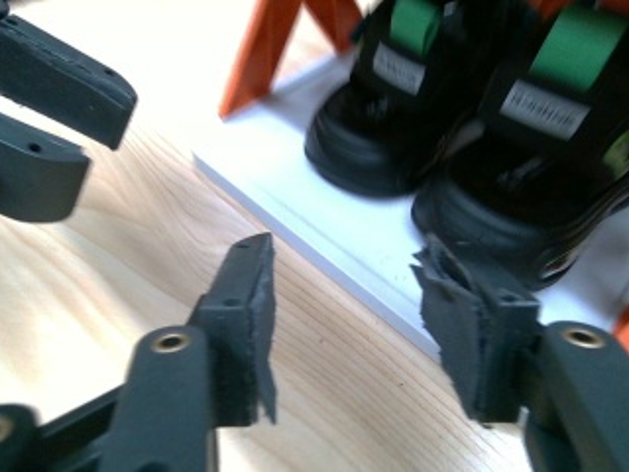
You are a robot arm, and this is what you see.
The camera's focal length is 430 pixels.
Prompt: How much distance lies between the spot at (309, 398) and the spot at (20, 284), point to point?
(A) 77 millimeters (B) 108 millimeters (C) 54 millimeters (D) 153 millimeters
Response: (D) 153 millimeters

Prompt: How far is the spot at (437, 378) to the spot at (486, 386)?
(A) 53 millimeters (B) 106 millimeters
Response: (B) 106 millimeters

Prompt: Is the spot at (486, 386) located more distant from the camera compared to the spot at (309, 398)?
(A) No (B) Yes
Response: (A) No

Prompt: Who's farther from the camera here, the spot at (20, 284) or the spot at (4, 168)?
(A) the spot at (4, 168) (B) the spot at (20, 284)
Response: (B) the spot at (20, 284)

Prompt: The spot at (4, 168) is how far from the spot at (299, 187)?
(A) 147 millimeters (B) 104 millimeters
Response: (A) 147 millimeters

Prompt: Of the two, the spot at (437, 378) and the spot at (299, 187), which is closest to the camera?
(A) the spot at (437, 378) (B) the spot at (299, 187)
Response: (A) the spot at (437, 378)

